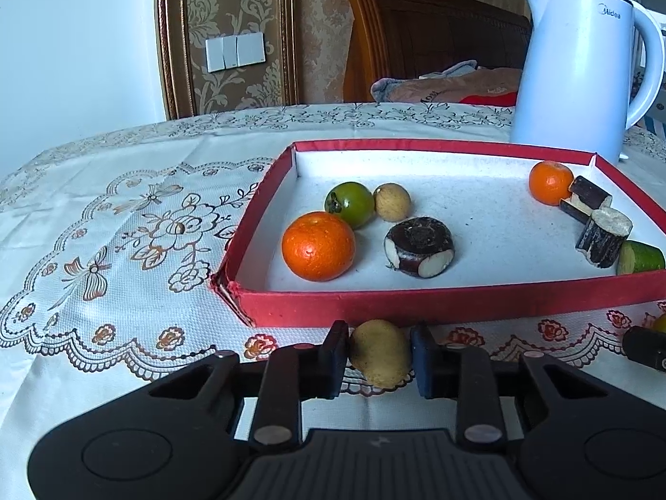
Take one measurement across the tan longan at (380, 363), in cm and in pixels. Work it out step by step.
Real span ≈ 2.9 cm
Opposite edges: (380, 319), (380, 389)
Apparent span = 389 - 319 = 70 px
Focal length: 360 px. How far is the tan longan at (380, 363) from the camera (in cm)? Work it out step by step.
Distance from the camera = focal length * real span / apparent span = 360 * 2.9 / 70 = 14.9 cm
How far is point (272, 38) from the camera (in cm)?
87.9
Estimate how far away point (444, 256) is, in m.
0.210
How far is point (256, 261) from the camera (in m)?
0.209
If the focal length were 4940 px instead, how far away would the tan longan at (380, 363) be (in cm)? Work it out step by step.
Distance from the camera = focal length * real span / apparent span = 4940 * 2.9 / 70 = 204.7 cm
